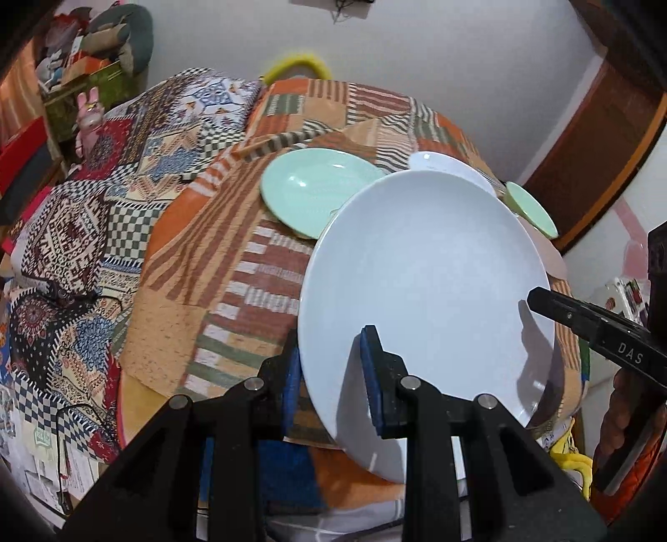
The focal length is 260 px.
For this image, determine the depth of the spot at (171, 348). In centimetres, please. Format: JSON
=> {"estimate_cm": 18.1}
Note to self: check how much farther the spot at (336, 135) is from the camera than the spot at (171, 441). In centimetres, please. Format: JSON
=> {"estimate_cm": 38.5}
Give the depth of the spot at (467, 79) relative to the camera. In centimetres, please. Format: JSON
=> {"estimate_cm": 113.8}
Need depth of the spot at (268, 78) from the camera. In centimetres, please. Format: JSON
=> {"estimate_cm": 107.5}
